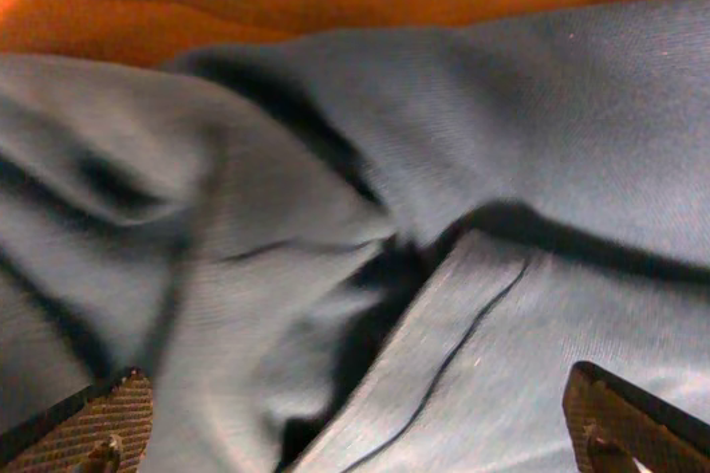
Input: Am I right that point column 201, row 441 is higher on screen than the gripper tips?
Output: No.
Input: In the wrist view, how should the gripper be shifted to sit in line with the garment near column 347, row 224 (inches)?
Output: About 0.0 inches to the right and 0.4 inches up.
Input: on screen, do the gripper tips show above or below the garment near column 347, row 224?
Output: In the picture, the gripper tips are below the garment near column 347, row 224.
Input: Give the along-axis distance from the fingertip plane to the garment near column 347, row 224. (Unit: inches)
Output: About 2.4 inches, forward only.
